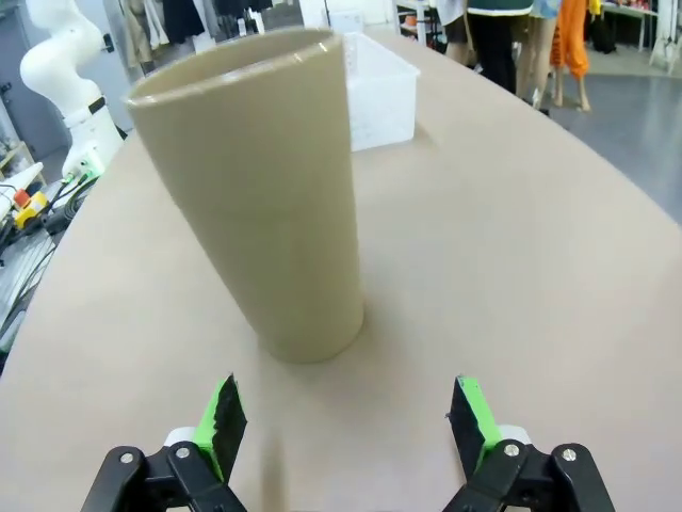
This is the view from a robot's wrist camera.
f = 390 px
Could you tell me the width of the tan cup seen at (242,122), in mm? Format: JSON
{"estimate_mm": 69}
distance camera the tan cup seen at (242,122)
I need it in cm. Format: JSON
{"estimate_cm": 10.5}
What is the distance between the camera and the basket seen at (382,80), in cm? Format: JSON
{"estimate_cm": 32.4}
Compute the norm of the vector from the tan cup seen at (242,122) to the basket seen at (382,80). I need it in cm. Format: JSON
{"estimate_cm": 26.3}
